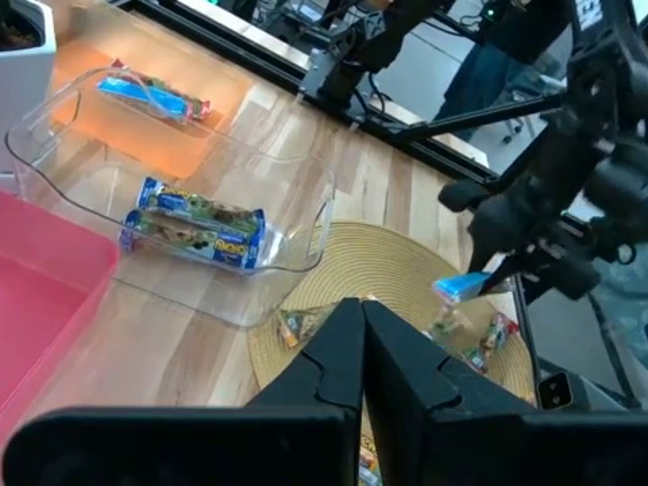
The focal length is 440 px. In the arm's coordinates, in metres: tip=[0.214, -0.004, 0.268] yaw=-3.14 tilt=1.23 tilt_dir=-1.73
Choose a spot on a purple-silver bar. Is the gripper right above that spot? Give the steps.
Purple-silver bar: at (196, 231)
Going straight down, the gripper lands: below the image
Offset right in the image ≈ -0.049 m
Offset up in the image ≈ 0.267 m
Image right, in the arm's axes = (cos(yaw), sin(yaw)) = (cos(-3.14), sin(-3.14)) = (-1.000, -0.002)
Image up, in the arm's axes = (-sin(yaw), cos(yaw)) = (0.002, -1.000)
Move = offset right × image right + offset up × image up = -0.049 × (-1.000, -0.002) + 0.267 × (0.002, -1.000) = (0.050, -0.267) m
Goal = tip + move = (0.214, -0.004) + (0.050, -0.267) = (0.264, -0.271) m
Distance to move = √(0.050² + (-0.267)²) = 0.272 m
Lined up (within 0.02 m)? 0.272 ≥ 0.02, so no
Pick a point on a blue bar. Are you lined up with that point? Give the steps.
Blue bar: at (463, 286)
Going straight down, the gripper lands: below the image
Offset right in the image ≈ 0.251 m
Offset up in the image ≈ 0.277 m
Image right, in the arm's axes = (cos(yaw), sin(yaw)) = (cos(-3.14), sin(-3.14)) = (-1.000, -0.002)
Image up, in the arm's axes = (-sin(yaw), cos(yaw)) = (0.002, -1.000)
Move = offset right × image right + offset up × image up = 0.251 × (-1.000, -0.002) + 0.277 × (0.002, -1.000) = (-0.250, -0.278) m
Goal = tip + move = (0.214, -0.004) + (-0.250, -0.278) = (-0.036, -0.282) m
Distance to move = √((-0.250)² + (-0.278)²) = 0.374 m
Lined up (within 0.02 m)? 0.374 ≥ 0.02, so no
